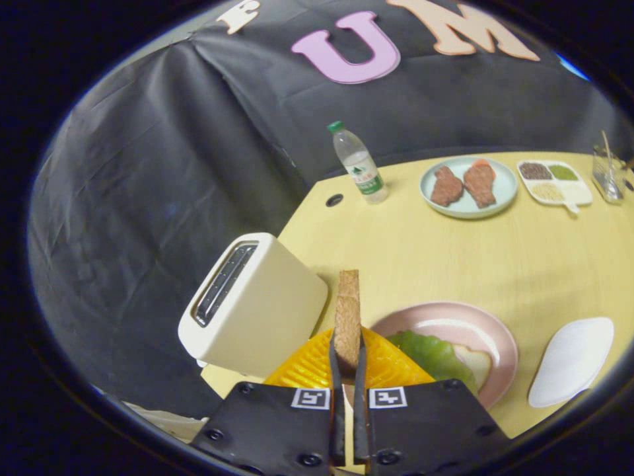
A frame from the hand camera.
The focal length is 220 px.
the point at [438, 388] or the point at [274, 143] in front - The point at [438, 388]
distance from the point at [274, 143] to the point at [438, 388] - 875 mm
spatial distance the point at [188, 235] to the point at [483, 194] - 751 mm
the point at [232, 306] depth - 227 mm
